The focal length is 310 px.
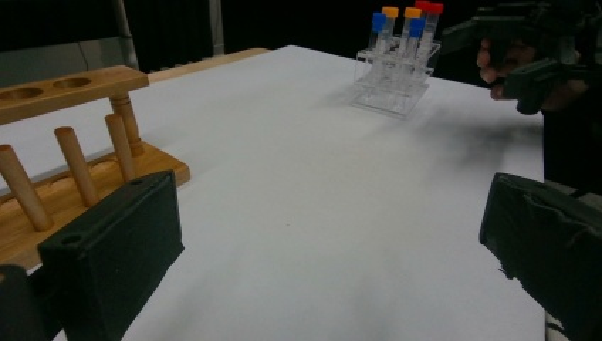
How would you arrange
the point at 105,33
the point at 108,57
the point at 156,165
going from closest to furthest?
the point at 156,165, the point at 108,57, the point at 105,33

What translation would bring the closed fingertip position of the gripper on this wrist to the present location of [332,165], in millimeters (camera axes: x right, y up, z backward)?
(22, 13, -190)

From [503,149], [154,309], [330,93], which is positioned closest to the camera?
[154,309]

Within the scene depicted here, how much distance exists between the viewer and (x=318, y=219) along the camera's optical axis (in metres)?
0.239

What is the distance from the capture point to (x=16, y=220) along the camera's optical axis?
0.640ft

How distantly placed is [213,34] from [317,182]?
274.0 centimetres

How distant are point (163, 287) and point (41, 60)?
1720mm

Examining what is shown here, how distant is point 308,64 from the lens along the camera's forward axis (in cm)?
58.7

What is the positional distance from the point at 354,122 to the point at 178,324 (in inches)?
11.63

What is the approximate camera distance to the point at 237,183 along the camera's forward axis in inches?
10.60

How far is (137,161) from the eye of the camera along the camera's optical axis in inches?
10.37

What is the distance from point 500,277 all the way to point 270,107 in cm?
31.3

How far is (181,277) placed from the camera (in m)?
0.188

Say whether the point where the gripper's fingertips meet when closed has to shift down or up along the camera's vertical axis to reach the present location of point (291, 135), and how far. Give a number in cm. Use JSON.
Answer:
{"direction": "up", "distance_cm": 4.7}

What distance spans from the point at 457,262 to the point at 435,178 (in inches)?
4.04

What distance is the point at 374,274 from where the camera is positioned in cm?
19.9

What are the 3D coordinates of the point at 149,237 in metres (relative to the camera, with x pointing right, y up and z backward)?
(-0.037, -0.017, -0.076)

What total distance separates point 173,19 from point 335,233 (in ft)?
8.244

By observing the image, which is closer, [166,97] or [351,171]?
[351,171]

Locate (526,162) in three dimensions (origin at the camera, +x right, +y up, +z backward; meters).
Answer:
(0.243, 0.009, -0.331)

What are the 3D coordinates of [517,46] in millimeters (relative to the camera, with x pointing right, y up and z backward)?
(241, 139, -340)

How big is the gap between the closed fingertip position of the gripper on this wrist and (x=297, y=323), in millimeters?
95

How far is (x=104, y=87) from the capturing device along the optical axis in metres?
0.215

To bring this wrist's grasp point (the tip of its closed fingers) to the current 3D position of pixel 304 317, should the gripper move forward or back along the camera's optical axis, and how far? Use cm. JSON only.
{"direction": "forward", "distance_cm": 5.9}

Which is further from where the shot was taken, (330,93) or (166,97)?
(330,93)

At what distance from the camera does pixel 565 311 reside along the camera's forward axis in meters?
0.063

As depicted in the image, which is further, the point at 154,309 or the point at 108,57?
the point at 108,57
